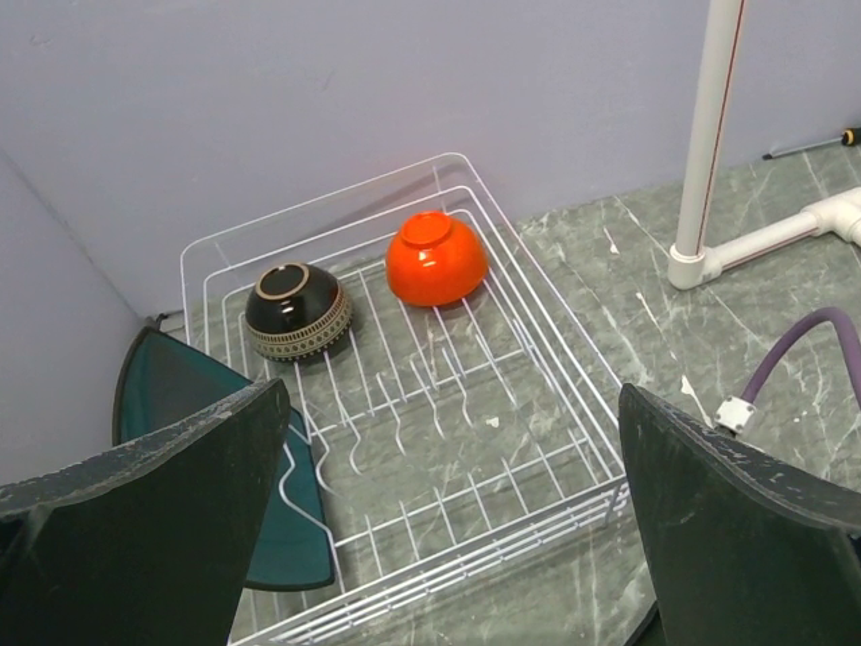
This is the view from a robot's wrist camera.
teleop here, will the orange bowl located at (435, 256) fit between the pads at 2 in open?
No
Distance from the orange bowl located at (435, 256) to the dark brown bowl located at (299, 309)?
5.6 in
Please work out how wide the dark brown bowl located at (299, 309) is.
4.0 in
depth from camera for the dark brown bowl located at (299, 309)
22.1 in
